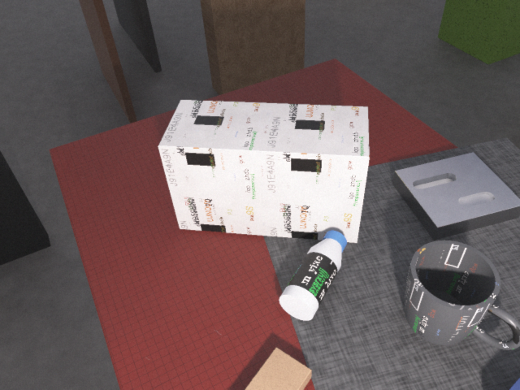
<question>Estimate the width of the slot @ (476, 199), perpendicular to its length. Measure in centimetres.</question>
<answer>around 1.9 cm</answer>
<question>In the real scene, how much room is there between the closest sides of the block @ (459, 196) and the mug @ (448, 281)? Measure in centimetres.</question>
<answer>around 7.5 cm</answer>
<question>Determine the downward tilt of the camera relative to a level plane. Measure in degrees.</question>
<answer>around 44 degrees</answer>
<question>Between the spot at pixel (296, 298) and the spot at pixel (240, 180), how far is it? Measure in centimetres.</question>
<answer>around 16.0 cm</answer>
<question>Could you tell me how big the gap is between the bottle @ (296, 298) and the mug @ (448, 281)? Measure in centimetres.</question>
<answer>around 8.2 cm</answer>
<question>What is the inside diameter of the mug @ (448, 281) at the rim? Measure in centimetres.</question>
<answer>around 7.9 cm</answer>
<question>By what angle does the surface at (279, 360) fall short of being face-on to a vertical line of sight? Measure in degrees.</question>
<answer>around 0 degrees</answer>
